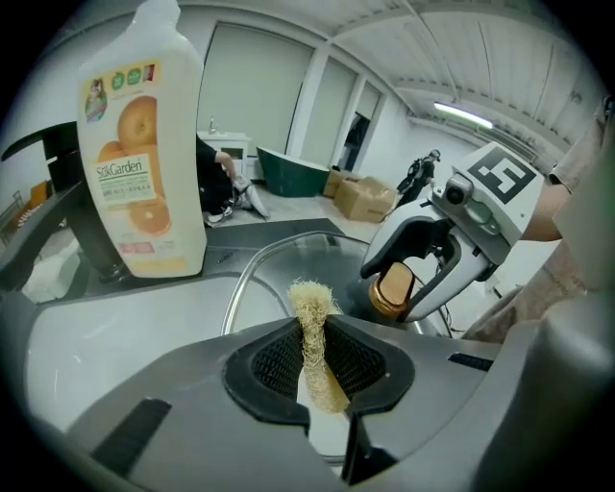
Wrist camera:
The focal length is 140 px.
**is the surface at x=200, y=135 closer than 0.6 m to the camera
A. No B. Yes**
A

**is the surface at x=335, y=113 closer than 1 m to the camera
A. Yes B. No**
B

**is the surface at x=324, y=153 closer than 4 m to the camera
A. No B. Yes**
B

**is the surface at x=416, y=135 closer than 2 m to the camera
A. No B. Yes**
A

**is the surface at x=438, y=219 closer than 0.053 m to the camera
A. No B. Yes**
A

